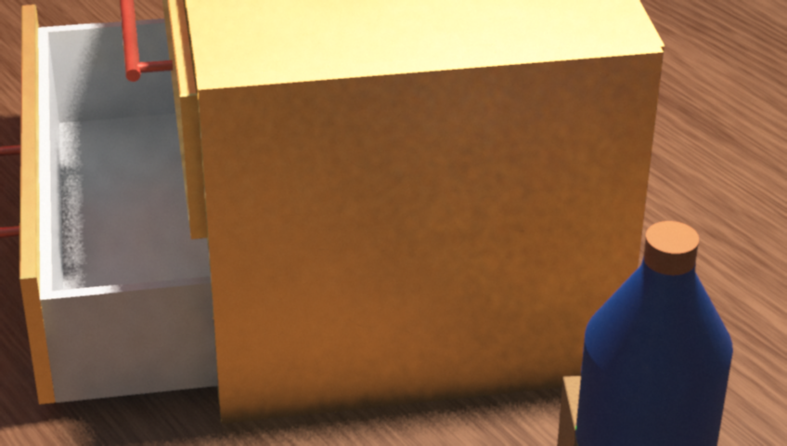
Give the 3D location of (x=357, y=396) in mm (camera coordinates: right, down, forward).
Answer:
(-27, 131, 1319)

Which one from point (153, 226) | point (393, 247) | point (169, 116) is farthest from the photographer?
point (169, 116)

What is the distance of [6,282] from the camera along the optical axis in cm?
144.5

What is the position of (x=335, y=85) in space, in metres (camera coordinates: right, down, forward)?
(-0.038, -0.091, 1.148)

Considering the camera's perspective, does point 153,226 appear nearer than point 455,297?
No

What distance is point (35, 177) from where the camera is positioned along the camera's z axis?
1.328 m

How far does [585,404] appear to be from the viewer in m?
1.051

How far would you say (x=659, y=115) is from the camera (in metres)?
1.654

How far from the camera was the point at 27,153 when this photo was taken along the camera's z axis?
4.435 ft

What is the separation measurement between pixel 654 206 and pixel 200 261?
1.328 feet

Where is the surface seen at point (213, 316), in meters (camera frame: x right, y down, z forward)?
(-0.129, 0.067, 1.250)

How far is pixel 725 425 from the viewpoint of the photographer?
1.316m

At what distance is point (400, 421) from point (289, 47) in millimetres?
312

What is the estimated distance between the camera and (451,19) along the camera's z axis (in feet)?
3.967

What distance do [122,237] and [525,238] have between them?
38.7 centimetres

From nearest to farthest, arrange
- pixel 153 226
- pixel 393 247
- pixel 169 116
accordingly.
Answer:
pixel 393 247, pixel 153 226, pixel 169 116

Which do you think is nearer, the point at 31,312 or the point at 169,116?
the point at 31,312

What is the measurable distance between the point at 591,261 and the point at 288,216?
0.232 meters

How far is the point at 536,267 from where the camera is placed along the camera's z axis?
1.271 m

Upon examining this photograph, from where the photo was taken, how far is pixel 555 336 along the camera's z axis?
4.316 ft

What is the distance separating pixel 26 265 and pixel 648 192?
584 millimetres

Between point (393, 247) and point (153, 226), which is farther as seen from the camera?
point (153, 226)

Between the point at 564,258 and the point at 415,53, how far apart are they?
0.204 m
